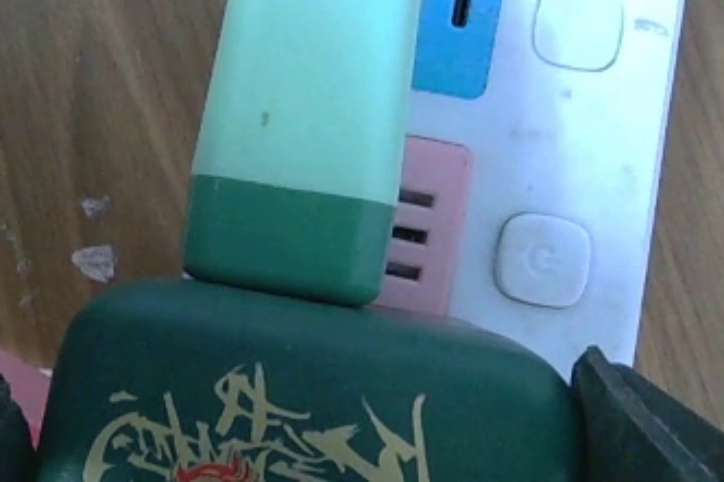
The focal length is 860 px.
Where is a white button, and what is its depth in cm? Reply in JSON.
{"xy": [541, 251], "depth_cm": 14.5}
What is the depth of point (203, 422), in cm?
8.6
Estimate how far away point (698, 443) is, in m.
0.07
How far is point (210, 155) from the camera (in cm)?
10.8
